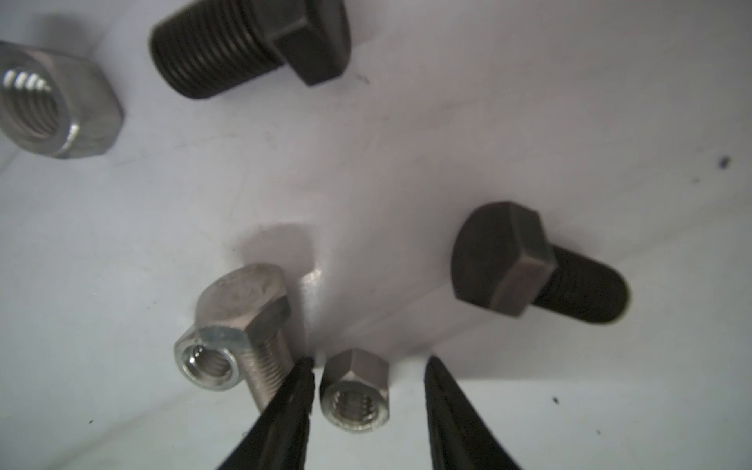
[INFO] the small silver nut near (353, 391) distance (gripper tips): 1.2cm
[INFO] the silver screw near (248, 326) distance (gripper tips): 5.0cm
